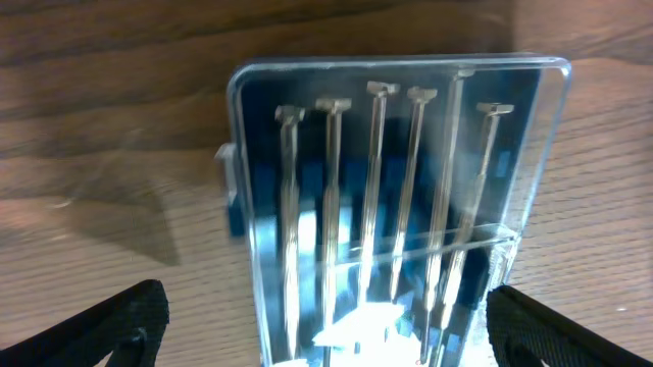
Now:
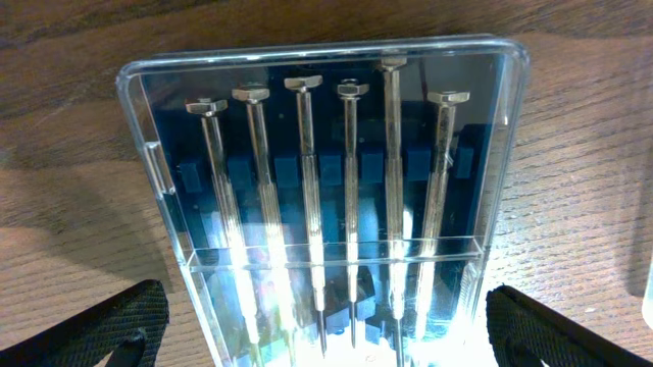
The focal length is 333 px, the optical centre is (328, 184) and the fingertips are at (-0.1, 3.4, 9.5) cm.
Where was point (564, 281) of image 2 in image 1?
[602, 280]
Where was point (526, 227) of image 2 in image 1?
[574, 228]
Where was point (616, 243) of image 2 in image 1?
[650, 246]
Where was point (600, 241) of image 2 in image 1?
[637, 243]
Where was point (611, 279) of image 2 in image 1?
[643, 280]
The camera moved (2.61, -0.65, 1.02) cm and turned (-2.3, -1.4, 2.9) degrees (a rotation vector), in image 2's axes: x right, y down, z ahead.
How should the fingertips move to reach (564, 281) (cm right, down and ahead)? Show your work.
Match in image 1: (602, 280)
Lens distortion: small
Corrected for the turn = (602, 280) rotated by (2.3, 1.4, -2.9) degrees = (617, 253)
Parallax in x = 617 − 564 = 53 px
Pixels from centre = 617 − 328 = 289 px
Depth = (focal length × move right − pixels from centre × move ahead) / parallax = (333 × 2.61 − 289 × 1.02) / 53 = (869.13 − 294.78) / 53 = 574.35 / 53 = 10.8 cm
Right of the camera ≈ 7.8 cm
Down from the camera ≈ 3.2 cm
Offset = (right, down, depth) − fingertips = (7.8, 3.2, 10.8) − (-0.1, 3.4, 9.5) = (7.9, -0.2, 1.3) cm
Is that point where the fingertips would close? no
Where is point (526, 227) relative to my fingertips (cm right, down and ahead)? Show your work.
Match in image 1: (574, 228)
Lens distortion: small
Corrected for the turn = (574, 228) rotated by (2.3, 1.4, -2.9) degrees = (587, 202)
Parallax in x = 587 − 526 = 61 px
Pixels from centre = 587 − 328 = 259 px
Depth = (focal length × move right − pixels from centre × move ahead) / parallax = (333 × 2.61 − 259 × 1.02) / 61 = (869.13 − 264.18) / 61 = 604.95 / 61 = 9.9 cm
Right of the camera = (x − centre x) × depth / focal length = (526 − 328) × 9.9 / 333 = 5.9 cm
Down from the camera = (y − centre y) × depth / focal length = (227 − 184) × 9.9 / 333 = 1.3 cm
Offset = (right, down, depth) − fingertips = (5.9, 1.3, 9.9) − (-0.1, 3.4, 9.5) = (6.0, -2.1, 0.4) cm
Is that point where the fingertips would close? no
